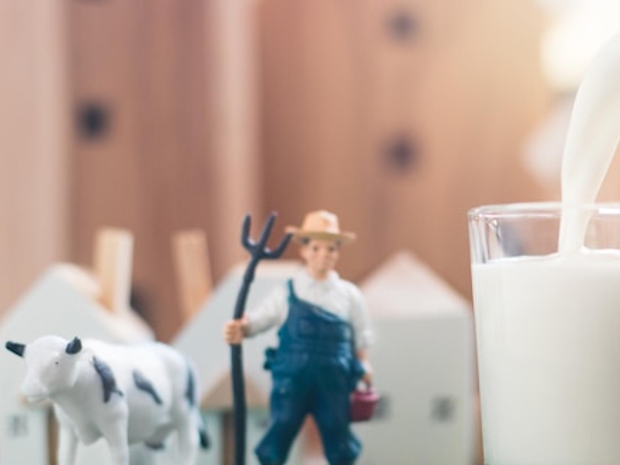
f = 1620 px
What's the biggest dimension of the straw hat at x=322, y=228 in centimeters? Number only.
2.1
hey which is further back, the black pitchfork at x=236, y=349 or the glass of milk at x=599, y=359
black pitchfork
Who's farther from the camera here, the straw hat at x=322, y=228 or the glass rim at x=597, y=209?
straw hat
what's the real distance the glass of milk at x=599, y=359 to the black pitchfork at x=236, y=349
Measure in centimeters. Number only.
13.3
